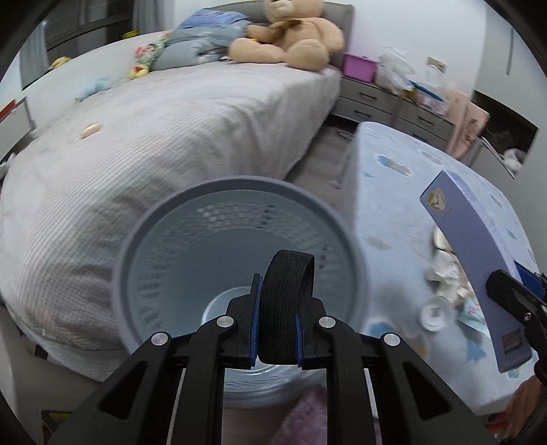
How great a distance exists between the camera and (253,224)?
323mm

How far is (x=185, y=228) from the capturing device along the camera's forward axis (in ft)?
0.92

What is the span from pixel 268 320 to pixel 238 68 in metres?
0.94

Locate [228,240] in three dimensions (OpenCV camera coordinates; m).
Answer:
(-0.075, 0.011, 0.338)

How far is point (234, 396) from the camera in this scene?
0.12 meters

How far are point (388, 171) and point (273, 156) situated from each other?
1.206 ft

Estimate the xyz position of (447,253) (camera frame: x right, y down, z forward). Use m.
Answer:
(0.204, 0.023, 0.187)

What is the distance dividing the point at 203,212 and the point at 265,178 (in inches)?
3.91

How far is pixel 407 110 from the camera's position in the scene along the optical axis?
1092mm

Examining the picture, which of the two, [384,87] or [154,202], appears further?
[384,87]

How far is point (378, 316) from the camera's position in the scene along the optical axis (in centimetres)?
18.2

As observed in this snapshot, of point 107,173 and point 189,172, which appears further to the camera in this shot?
point 189,172

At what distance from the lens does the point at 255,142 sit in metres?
0.48

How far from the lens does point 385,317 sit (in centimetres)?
18.1

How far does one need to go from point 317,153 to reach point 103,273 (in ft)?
3.94

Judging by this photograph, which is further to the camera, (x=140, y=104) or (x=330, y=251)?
(x=140, y=104)

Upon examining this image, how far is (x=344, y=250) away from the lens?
22.0 centimetres

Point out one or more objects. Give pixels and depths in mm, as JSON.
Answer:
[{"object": "bed", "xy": [164, 137], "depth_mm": 269}, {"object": "black strap", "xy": [287, 301], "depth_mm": 98}]
